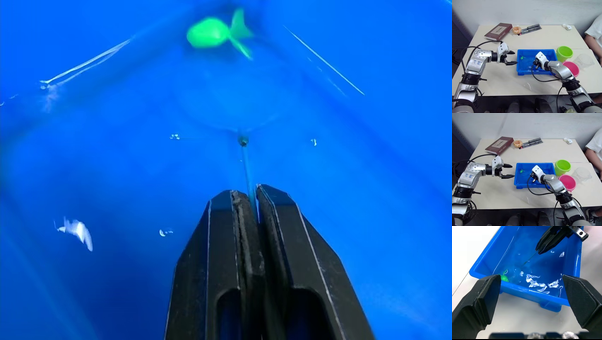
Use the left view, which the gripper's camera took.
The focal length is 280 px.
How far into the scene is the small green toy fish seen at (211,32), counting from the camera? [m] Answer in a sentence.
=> From where the picture was taken, the small green toy fish seen at (211,32) is about 0.168 meters away.
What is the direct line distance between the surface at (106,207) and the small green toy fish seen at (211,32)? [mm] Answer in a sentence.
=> The distance from the surface at (106,207) to the small green toy fish seen at (211,32) is 118 millimeters.
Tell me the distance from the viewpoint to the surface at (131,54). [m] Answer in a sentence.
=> Along the camera's viewing axis, the surface at (131,54) is 0.155 meters out.
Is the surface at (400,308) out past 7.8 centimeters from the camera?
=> yes
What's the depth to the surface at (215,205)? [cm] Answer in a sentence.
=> The z-distance from the camera to the surface at (215,205) is 7.8 centimeters.
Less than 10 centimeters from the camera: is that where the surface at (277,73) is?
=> no
